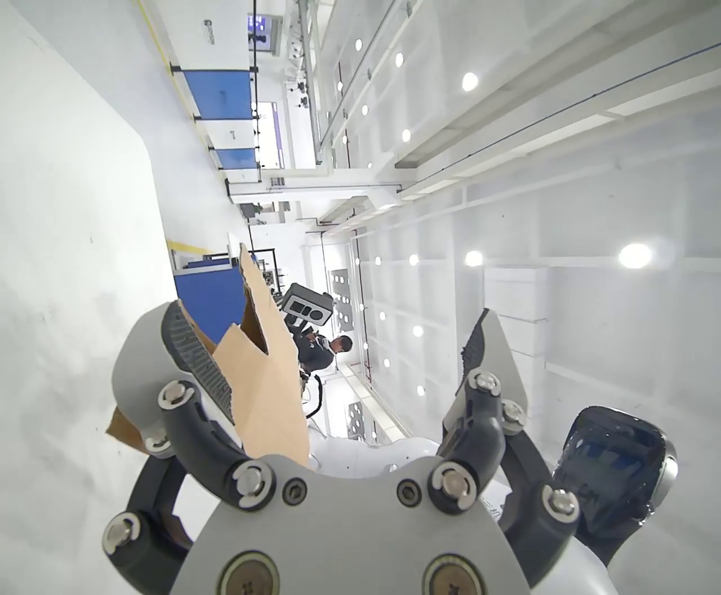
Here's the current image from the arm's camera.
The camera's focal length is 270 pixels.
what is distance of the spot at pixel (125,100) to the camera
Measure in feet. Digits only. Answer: 6.5
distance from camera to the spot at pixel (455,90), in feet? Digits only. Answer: 12.8
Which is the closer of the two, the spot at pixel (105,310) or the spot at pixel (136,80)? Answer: spot at pixel (105,310)
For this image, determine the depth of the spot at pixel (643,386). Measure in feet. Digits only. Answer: 9.9
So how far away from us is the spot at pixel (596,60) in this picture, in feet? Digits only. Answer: 8.2
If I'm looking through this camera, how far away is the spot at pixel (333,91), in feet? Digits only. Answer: 20.8
